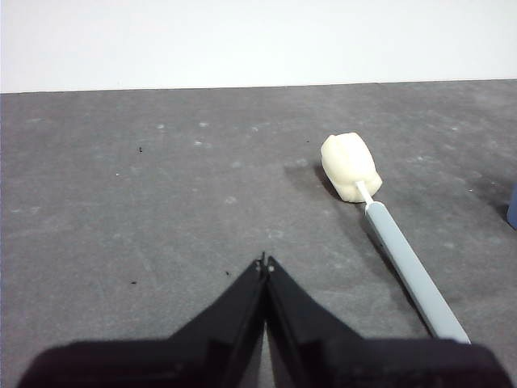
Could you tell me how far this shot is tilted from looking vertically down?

58 deg

